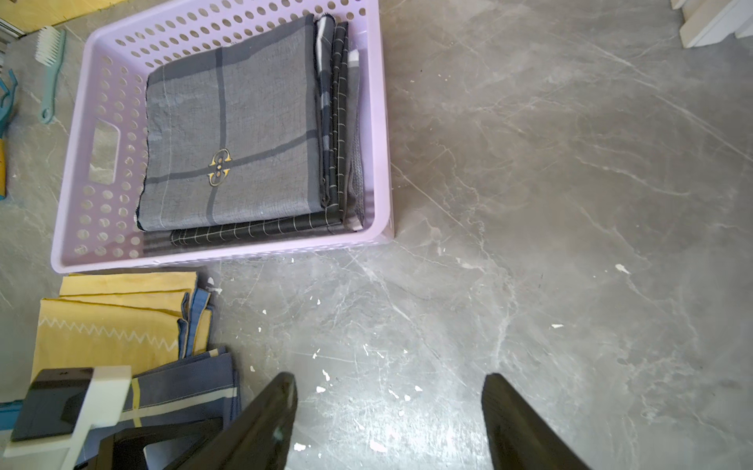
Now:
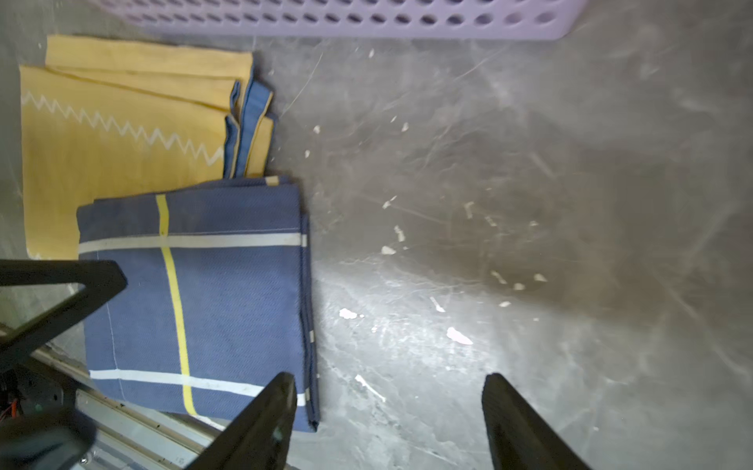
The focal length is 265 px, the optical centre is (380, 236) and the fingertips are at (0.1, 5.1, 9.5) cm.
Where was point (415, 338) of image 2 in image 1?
[349, 455]
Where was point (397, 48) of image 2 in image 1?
[307, 256]
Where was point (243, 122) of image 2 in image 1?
[190, 317]
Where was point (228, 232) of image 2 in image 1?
[183, 397]
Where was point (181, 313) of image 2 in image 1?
out of view
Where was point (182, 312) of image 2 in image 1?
out of view
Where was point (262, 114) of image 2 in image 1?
[203, 308]
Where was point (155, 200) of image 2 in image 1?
[130, 383]
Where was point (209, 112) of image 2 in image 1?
[167, 316]
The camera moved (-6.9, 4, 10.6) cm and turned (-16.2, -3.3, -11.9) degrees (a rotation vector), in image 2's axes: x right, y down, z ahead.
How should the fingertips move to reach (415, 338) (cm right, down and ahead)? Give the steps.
In image 1: (349, 455)
Lens distortion: small
Without the rotation = (349, 455) rotated by (16.2, 3.3, 11.9) degrees = (338, 342)
Disparity in x = 338 - 415 = -77 px
Pixels from centre = 338 - 380 = -42 px
Depth = (focal length * move right - pixels from centre * move ahead) / disparity = (265 * (-6.9) - (-42) * 10.6) / (-77) = (-1828.5 - (-445.2)) / (-77) = -1383.3 / (-77) = 18.0 cm
Right of the camera ~ 2.4 cm
Down from the camera ~ 6.5 cm
From the fingertips = (right, down, depth) - fingertips = (2.4, 6.5, 18.0) - (0.1, 5.1, 9.5) = (2.3, 1.4, 8.5) cm
Would closing now pinch that exact spot? no
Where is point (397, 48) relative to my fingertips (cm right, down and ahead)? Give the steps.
In image 1: (307, 256)
Lens distortion: small, but non-square pixels can throw off triangulation
Depth ~ 17.6 cm
Right of the camera ~ 1.1 cm
Down from the camera ~ -11.7 cm
From the fingertips = (right, down, depth) - fingertips = (1.1, -11.7, 17.6) - (0.1, 5.1, 9.5) = (1.0, -16.8, 8.1) cm
Would closing now pinch that exact spot? no
